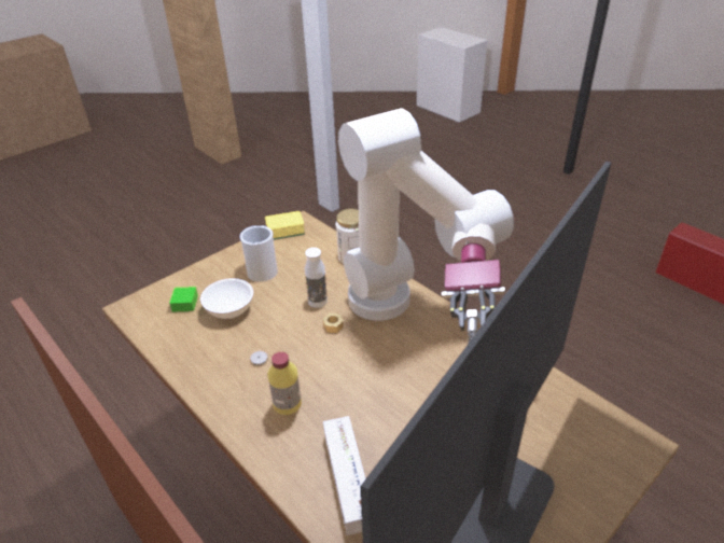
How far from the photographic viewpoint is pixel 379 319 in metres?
1.283

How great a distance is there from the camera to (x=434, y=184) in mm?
1098

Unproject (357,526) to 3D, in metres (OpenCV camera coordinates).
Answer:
(-0.007, 0.386, 0.908)

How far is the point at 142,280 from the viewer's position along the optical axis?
8.044 ft

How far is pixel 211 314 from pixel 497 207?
63.3 centimetres

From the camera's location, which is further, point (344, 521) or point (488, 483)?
point (344, 521)

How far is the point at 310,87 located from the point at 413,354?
162.8 centimetres

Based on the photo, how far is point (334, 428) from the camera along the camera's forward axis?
102.8 cm

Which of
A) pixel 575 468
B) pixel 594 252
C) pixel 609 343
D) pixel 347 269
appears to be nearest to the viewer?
pixel 575 468

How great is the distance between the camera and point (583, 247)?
2.905ft

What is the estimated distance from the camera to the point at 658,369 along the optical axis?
6.553 feet

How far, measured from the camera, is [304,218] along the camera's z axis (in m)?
1.613

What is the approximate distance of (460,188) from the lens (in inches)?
44.54

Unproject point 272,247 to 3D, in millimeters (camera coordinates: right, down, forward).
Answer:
(-205, -55, 1373)

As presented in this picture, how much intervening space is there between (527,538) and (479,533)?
7.1 centimetres

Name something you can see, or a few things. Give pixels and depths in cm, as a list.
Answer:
- block [183,298]: 132.3 cm
- bottle [316,279]: 127.9 cm
- monitor [486,412]: 71.2 cm
- box [346,471]: 96.2 cm

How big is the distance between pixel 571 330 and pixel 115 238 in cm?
196.6

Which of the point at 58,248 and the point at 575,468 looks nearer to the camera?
the point at 575,468
